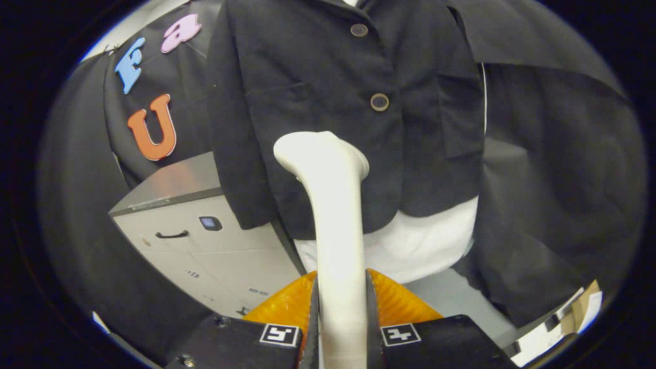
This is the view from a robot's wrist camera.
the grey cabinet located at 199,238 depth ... 34.6 centimeters
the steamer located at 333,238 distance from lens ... 12.8 centimeters
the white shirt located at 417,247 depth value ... 31.3 centimeters
